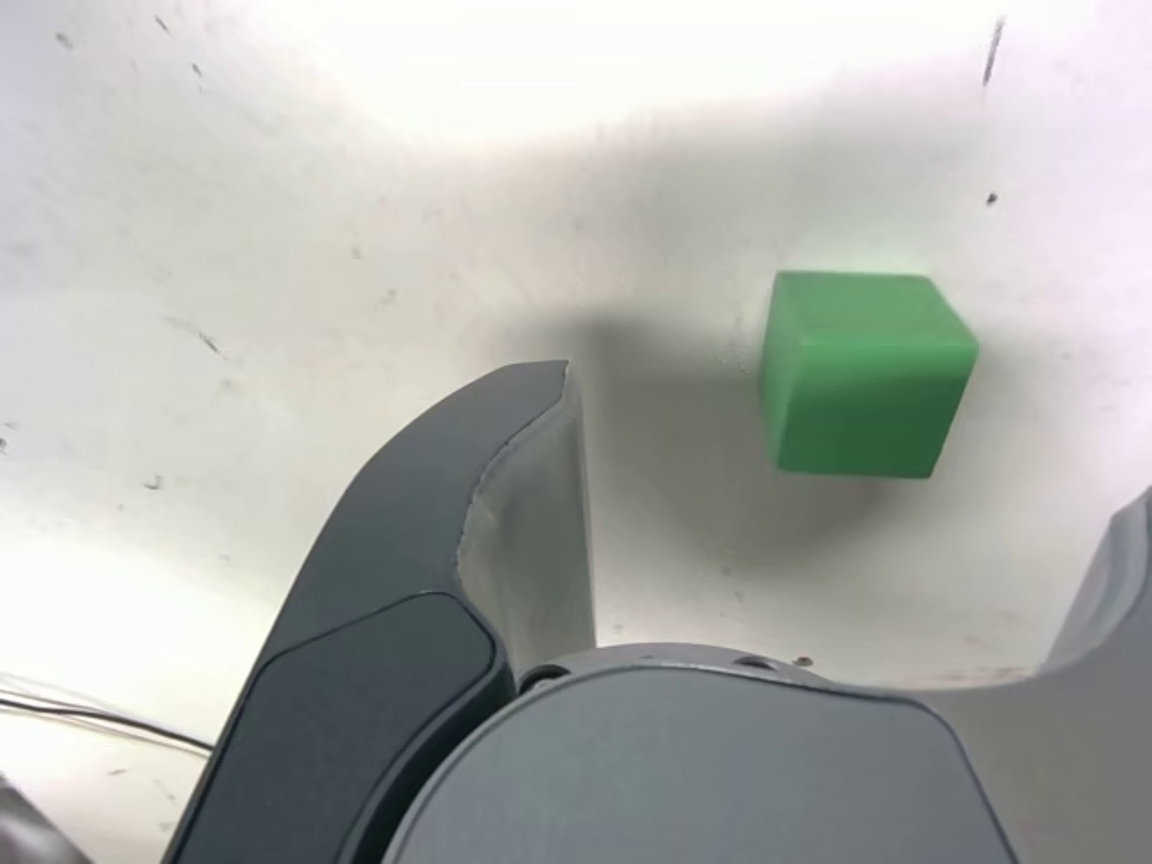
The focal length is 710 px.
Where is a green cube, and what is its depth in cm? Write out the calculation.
Location: (864, 371)
Edges: (762, 369), (969, 379)
Size in pixels = √((969 - 762)² + (379 - 369)²) = 207 px
True size ≈ 5.1 cm
Distance from the camera = focal length × true size / size in pixels = 710 × 5.1 / 207 = 17.5 cm
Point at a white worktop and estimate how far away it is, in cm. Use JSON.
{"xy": [324, 216], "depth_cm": 19.5}
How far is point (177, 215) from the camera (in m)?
0.20
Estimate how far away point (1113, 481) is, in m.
0.22
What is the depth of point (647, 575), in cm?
26.4
